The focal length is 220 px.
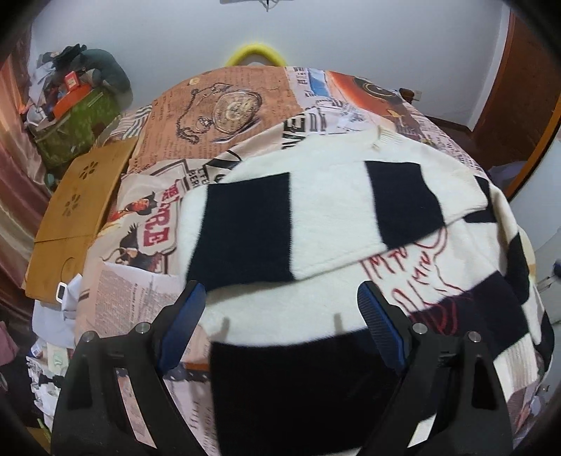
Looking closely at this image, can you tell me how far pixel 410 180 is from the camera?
0.817ft

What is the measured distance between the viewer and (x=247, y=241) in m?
0.211

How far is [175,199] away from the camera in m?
0.333

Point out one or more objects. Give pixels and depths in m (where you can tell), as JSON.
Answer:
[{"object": "newspaper-print blanket", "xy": [224, 105], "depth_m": 0.464}, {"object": "cream sweater", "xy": [325, 210], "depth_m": 0.232}, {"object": "wooden board", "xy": [77, 210]}]

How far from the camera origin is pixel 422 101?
130.7 centimetres

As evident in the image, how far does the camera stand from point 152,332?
0.065 m

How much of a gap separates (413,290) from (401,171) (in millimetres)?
162

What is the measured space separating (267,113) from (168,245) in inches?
13.68

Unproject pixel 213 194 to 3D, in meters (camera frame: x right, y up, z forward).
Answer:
(-0.082, 0.039, 0.250)

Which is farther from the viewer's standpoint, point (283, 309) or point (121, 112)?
point (121, 112)

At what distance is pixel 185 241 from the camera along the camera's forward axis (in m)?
0.208

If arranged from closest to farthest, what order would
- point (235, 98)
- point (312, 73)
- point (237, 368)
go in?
1. point (237, 368)
2. point (235, 98)
3. point (312, 73)

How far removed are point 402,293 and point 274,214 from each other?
0.511 ft

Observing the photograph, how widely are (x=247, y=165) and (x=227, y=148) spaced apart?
0.612 ft

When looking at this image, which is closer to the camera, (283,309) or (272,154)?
(283,309)

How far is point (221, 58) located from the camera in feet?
3.249

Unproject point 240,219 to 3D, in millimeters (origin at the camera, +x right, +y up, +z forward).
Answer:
(-43, 8, 227)

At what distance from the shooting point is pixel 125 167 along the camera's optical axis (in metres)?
0.449
